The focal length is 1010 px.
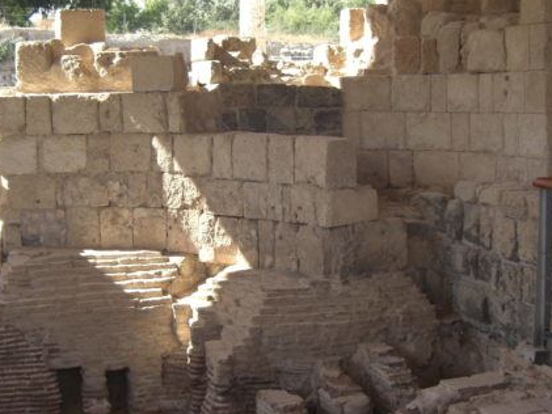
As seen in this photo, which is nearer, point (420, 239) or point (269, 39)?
point (420, 239)

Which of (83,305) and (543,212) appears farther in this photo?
(83,305)

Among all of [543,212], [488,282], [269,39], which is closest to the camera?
[543,212]

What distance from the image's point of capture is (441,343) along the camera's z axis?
9.71m

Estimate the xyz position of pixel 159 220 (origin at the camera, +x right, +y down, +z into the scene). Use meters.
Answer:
(-1.24, 0.15, 10.68)

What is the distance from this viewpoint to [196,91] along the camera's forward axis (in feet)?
35.6

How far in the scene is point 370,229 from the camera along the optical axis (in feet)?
31.6

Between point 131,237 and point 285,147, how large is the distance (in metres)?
2.16

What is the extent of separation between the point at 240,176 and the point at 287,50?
15370mm

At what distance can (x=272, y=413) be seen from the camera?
8370 mm

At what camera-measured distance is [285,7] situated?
40.8 metres

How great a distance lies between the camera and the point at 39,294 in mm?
9838

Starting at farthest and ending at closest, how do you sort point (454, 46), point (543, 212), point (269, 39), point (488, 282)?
point (269, 39)
point (454, 46)
point (488, 282)
point (543, 212)

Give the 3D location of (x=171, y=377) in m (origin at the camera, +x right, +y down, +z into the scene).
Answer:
(-1.05, 1.71, 10.01)

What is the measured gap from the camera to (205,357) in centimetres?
963

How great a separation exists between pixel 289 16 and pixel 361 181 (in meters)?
24.4

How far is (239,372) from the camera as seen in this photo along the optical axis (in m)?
9.09

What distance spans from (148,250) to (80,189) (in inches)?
38.6

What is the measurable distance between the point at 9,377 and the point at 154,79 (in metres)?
3.36

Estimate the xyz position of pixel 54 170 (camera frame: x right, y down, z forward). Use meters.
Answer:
(-2.32, -0.38, 10.55)

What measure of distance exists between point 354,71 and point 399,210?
2902 mm

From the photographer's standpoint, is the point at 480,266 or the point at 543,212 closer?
the point at 543,212

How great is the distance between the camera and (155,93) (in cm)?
1051
